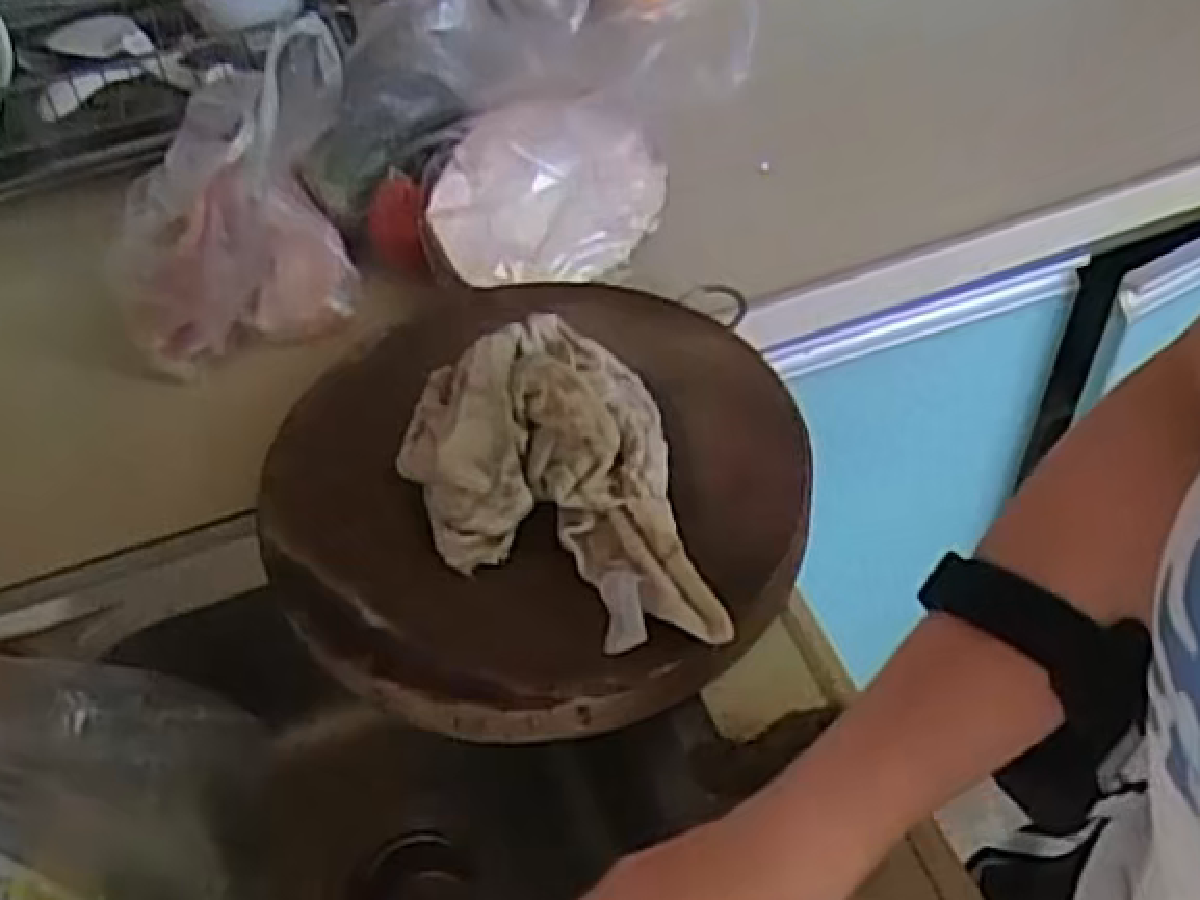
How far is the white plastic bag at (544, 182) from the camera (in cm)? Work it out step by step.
Edge pixels: (428, 192), (666, 192)
Physical size ≈ 15.4 cm
Size in pixels = 666 − 428 = 238 px
Focal length ≈ 1210 px
Distance = focal length × physical size ÷ size in pixels = 1210 × 15.4 ÷ 238 = 78.3 cm
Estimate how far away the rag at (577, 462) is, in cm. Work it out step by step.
Edge pixels: (499, 328), (616, 656)
Physical size ≈ 18.1 cm
Size in pixels = √((616 − 499)² + (656 − 328)²) = 348 px
Distance = focal length × physical size ÷ size in pixels = 1210 × 18.1 ÷ 348 = 62.9 cm
